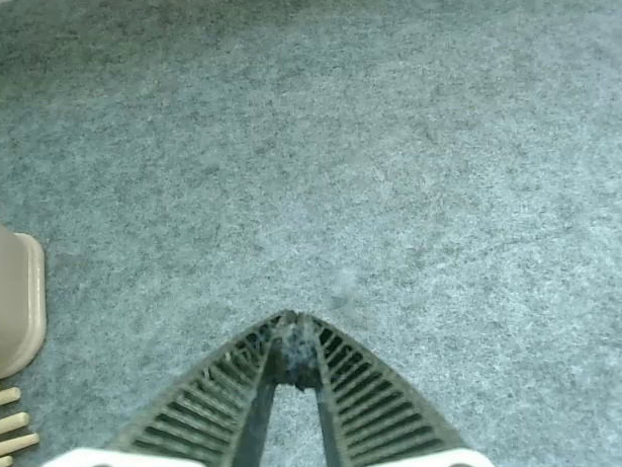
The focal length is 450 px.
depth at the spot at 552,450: 16.9 cm
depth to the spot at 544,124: 24.6 cm
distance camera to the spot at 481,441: 17.3 cm
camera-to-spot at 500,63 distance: 27.1 cm
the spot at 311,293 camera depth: 20.8 cm
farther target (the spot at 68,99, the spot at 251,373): The spot at 68,99
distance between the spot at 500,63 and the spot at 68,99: 26.0 cm
